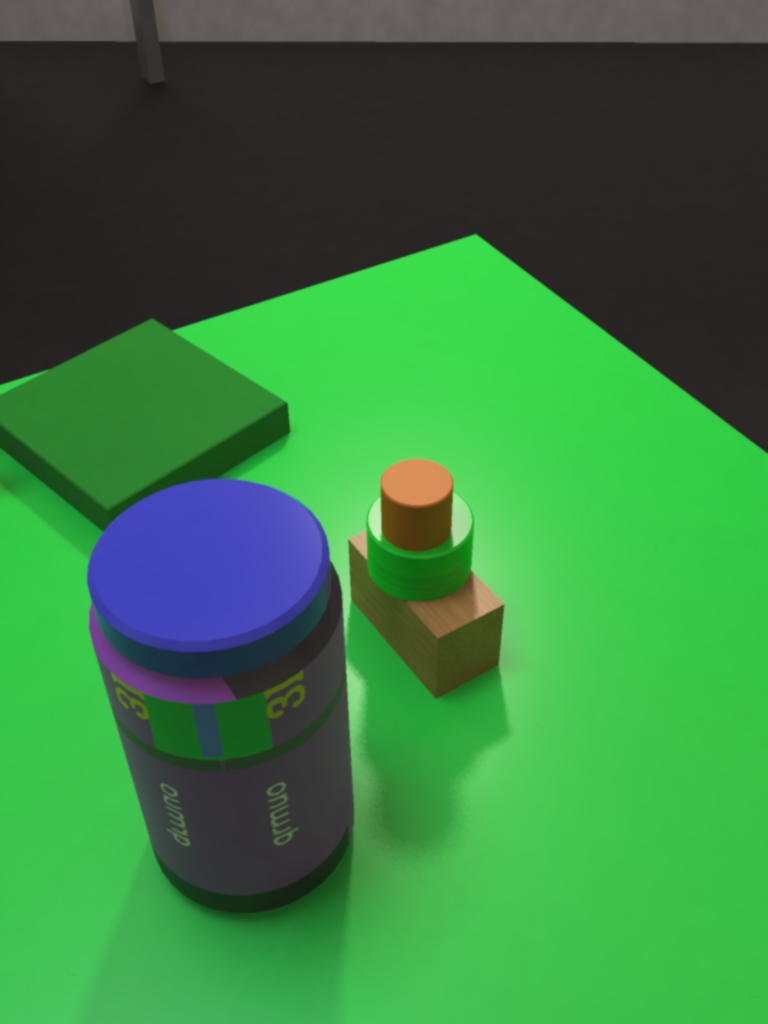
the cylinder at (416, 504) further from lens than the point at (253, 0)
No.
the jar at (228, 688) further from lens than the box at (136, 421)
No.
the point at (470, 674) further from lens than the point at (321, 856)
Yes.
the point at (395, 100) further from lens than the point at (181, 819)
Yes.
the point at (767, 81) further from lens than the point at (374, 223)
Yes.
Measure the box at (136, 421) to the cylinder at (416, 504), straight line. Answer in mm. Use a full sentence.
The distance from the box at (136, 421) to the cylinder at (416, 504) is 204 mm.
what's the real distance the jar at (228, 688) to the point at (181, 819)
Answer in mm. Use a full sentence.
The straight-line distance between the jar at (228, 688) and the point at (181, 819) is 68 mm.
